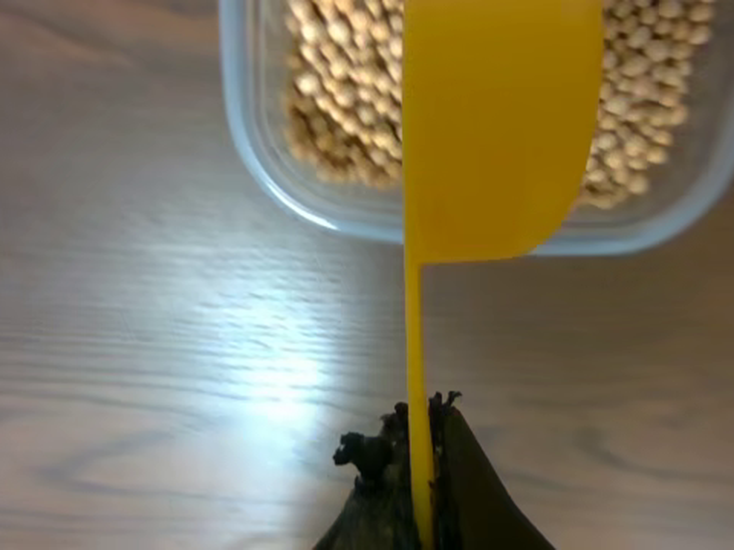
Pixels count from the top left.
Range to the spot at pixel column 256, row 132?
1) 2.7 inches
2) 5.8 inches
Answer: 2
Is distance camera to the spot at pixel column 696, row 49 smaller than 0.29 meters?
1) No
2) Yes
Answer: 2
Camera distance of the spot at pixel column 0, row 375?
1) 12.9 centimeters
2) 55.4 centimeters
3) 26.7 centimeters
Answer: 3
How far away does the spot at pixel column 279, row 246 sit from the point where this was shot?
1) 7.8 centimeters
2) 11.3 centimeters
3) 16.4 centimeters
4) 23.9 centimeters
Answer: 4
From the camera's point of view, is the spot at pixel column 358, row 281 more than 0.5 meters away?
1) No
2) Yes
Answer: 1
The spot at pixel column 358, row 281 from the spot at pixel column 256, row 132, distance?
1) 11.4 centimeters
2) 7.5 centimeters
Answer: 1
